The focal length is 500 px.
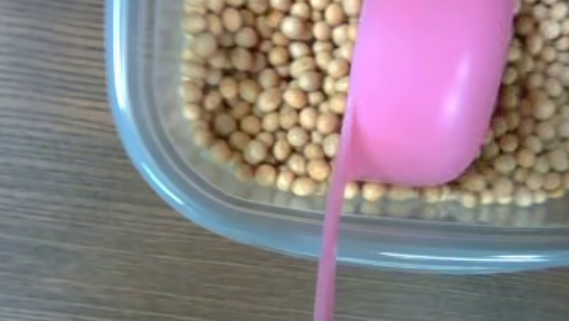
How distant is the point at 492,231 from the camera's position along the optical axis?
136 millimetres

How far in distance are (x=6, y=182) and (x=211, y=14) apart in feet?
0.323

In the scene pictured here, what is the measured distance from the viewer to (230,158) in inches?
6.08

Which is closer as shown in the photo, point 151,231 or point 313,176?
point 313,176

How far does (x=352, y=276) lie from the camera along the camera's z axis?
7.89 inches

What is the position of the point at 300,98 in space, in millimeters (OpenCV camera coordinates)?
(5, -19, 162)

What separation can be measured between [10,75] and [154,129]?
9.3cm

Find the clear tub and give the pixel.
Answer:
(450, 247)

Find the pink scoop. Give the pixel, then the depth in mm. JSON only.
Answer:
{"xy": [431, 62], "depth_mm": 116}

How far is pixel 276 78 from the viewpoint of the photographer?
0.166 m

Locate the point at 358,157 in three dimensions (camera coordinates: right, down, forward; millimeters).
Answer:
(18, -1, 123)

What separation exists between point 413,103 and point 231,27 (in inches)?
2.63

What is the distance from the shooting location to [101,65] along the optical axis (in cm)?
18.6

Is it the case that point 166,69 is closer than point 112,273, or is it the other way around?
point 166,69

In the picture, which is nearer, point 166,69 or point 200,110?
point 166,69

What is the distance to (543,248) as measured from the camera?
5.23 inches

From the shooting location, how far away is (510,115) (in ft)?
0.528

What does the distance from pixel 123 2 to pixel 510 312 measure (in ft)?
0.624

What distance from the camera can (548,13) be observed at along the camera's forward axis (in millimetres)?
158
